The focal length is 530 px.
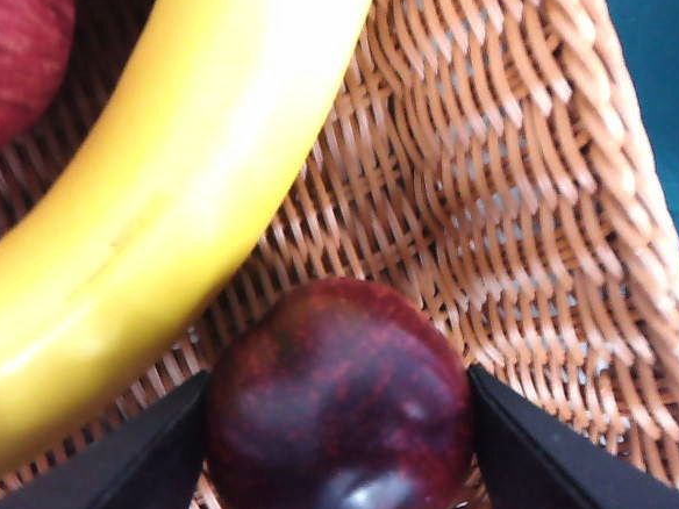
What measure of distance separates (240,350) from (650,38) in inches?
6.54

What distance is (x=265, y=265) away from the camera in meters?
0.15

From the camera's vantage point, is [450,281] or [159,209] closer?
[159,209]

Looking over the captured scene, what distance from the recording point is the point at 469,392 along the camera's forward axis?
10.8 centimetres

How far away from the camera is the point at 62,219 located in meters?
0.10

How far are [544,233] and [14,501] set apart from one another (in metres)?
0.11

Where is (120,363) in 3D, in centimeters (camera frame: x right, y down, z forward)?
(-4.4, 2.2, 10.7)

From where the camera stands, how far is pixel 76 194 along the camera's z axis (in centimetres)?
10.5

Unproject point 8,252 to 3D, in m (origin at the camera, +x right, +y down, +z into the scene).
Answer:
(-0.064, 0.000, 0.102)

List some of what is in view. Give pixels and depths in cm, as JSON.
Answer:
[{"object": "plum", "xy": [337, 407], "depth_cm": 9.7}, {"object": "red apple", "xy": [6, 58], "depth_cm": 9.7}, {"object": "yellow banana", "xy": [169, 209], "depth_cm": 10.3}, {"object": "wicker basket", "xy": [517, 209], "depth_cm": 12.9}]

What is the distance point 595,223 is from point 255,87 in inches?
3.01

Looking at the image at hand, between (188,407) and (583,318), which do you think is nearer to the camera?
(188,407)

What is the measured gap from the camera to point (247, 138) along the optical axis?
103 millimetres

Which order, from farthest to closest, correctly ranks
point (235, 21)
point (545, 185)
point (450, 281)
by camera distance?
point (450, 281), point (545, 185), point (235, 21)

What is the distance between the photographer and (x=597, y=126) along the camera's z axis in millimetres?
108

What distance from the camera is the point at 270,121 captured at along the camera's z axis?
0.10 m

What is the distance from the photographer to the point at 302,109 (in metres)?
0.11

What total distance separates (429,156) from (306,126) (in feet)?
0.15
